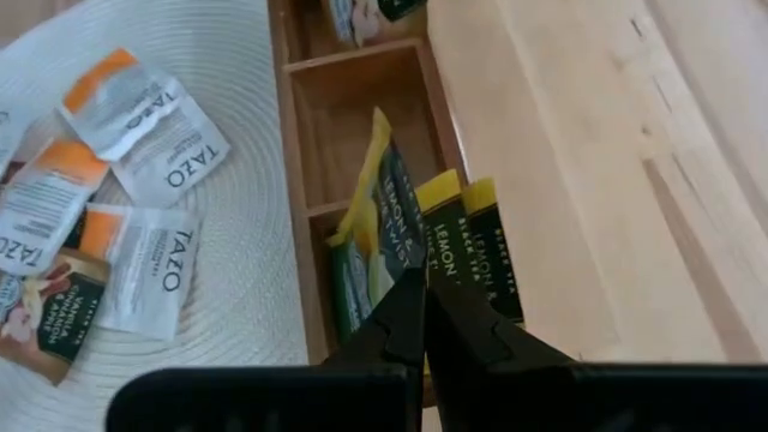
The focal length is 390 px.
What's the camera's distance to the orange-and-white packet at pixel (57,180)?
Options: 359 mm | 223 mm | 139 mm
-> 223 mm
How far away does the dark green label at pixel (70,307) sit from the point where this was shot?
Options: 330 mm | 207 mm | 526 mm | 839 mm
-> 207 mm
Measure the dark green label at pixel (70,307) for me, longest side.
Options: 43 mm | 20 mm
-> 43 mm
